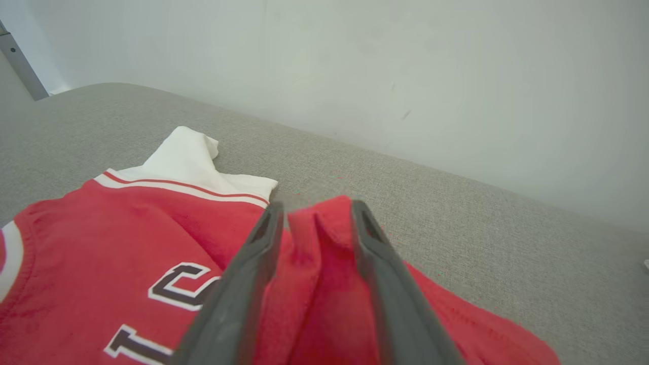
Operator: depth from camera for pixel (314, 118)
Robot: roughly 48.3 centimetres
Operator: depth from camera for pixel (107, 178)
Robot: roughly 21.9 centimetres
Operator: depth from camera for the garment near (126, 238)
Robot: roughly 15.4 centimetres
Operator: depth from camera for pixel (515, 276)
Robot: roughly 17.0 centimetres
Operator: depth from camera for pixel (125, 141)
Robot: roughly 29.0 centimetres
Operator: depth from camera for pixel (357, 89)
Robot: roughly 41.9 centimetres
